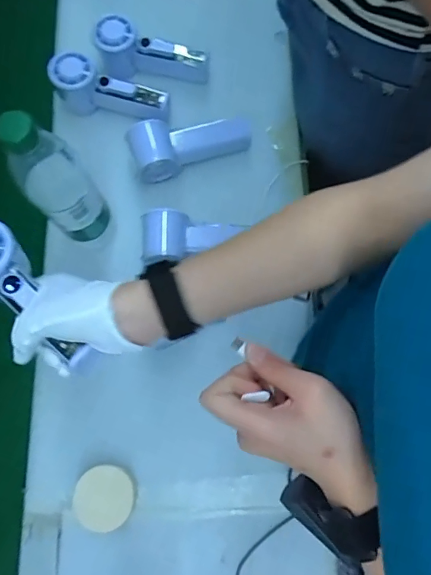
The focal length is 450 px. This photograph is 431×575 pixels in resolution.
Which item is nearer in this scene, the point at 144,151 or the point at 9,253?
the point at 9,253

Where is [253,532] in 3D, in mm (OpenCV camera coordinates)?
(41, 263, 485)

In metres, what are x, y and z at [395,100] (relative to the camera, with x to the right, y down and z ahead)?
(0.176, -0.183, 0.440)

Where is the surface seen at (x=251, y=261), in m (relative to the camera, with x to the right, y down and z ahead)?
(0.027, -0.019, 0.335)

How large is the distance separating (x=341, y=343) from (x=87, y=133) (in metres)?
0.460

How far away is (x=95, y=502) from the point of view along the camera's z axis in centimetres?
47.3

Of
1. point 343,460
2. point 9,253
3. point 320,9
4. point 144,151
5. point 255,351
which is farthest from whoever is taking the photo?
point 144,151

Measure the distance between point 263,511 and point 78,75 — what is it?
564 mm

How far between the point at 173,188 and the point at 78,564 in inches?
17.52

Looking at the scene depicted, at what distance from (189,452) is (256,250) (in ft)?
0.904

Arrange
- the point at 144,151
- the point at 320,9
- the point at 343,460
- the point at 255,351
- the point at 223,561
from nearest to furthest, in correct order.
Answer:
the point at 343,460
the point at 255,351
the point at 320,9
the point at 223,561
the point at 144,151

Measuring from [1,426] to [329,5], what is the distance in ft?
2.533

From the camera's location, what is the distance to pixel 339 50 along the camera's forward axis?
0.426 metres

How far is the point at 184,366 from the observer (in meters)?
0.518

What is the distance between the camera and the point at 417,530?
184 millimetres

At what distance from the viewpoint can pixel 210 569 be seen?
478 millimetres

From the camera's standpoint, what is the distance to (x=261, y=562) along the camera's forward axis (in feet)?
1.568

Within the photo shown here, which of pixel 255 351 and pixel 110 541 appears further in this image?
pixel 110 541

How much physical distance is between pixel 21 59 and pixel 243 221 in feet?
1.531

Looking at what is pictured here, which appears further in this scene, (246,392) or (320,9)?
(320,9)

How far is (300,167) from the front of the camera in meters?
0.596

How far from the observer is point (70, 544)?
48.3cm

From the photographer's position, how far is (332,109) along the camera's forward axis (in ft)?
1.618
